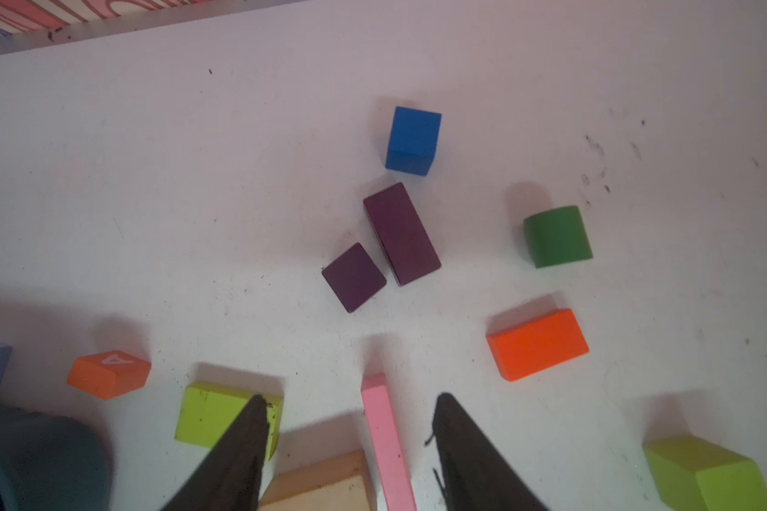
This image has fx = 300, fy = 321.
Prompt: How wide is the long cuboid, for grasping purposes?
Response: 0.030 metres

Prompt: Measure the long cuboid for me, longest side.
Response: 0.060 metres

